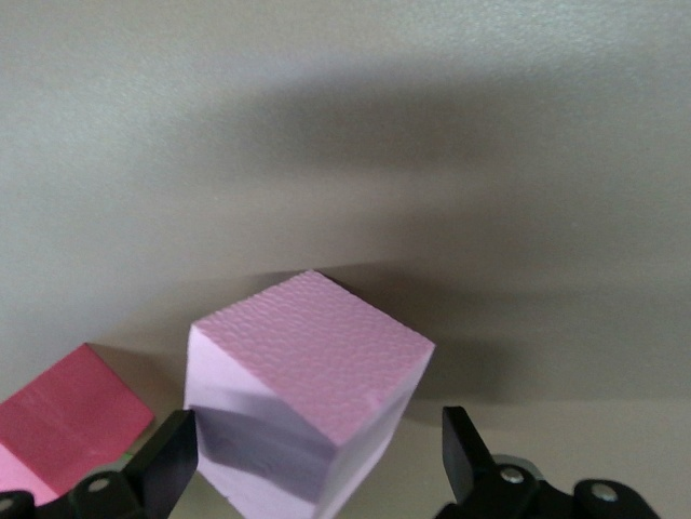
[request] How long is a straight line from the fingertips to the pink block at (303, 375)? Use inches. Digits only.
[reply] 1.8
